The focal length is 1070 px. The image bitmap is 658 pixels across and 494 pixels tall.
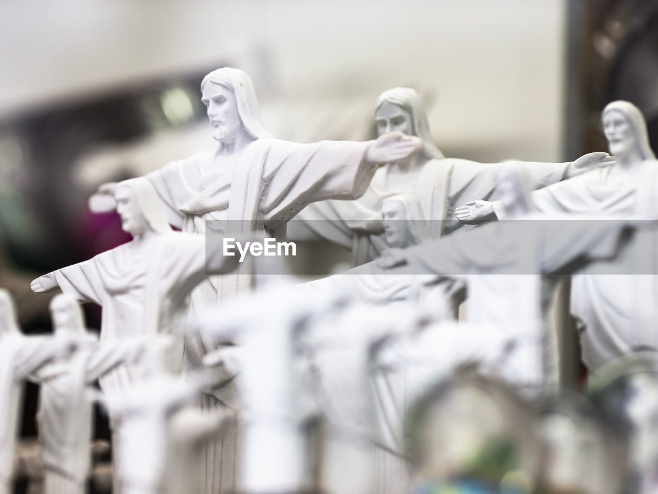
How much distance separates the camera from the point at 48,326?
761cm

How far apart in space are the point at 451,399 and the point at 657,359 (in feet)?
2.11

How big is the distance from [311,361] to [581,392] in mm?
858

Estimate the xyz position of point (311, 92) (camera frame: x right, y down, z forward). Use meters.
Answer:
(-0.14, -1.20, 8.34)

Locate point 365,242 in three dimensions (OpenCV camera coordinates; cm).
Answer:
(16, -2, 458)

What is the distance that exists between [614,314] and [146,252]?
170 centimetres

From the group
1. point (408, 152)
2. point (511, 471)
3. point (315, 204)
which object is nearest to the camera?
point (511, 471)

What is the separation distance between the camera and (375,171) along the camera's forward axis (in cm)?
407

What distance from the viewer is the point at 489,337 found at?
3.48 metres

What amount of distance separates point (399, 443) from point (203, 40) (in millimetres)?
5525

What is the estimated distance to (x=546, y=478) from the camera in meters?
3.00

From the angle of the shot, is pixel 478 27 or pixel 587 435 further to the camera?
pixel 478 27

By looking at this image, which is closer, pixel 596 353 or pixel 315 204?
pixel 596 353

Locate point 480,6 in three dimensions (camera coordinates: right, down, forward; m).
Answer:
(1.14, -1.81, 8.11)

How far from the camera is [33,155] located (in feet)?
29.9

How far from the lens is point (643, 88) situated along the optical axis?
706 centimetres

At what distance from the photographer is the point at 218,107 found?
4.26 m

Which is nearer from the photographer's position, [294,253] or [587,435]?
[587,435]

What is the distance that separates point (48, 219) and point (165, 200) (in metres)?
4.70

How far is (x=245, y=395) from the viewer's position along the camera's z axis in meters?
3.37

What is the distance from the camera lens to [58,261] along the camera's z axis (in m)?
8.65

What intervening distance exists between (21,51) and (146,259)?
5996 mm

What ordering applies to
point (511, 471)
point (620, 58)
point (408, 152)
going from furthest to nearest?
point (620, 58)
point (408, 152)
point (511, 471)
